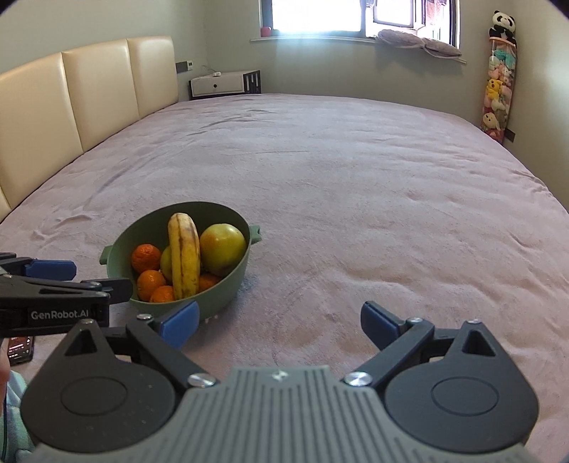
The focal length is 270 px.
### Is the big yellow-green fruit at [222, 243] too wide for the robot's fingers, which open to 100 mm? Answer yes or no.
no

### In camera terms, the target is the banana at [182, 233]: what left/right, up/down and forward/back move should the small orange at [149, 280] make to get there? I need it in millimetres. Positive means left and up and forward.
-59, 62, -19

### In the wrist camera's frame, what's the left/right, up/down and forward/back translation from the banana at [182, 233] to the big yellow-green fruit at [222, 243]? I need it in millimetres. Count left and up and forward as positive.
-48, -12, 12

